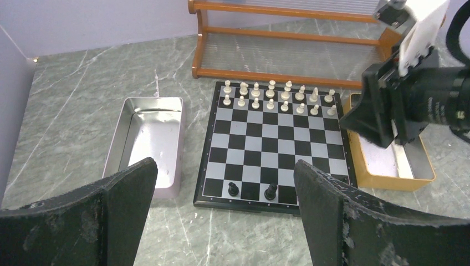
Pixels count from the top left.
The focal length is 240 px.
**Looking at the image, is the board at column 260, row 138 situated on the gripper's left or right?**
Right

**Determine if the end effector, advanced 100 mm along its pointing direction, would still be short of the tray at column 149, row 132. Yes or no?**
Yes

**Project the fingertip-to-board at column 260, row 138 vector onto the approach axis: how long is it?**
207 mm

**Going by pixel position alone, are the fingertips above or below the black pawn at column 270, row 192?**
Above

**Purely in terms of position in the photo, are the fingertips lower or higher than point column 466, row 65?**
Lower

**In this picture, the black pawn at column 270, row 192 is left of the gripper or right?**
Right

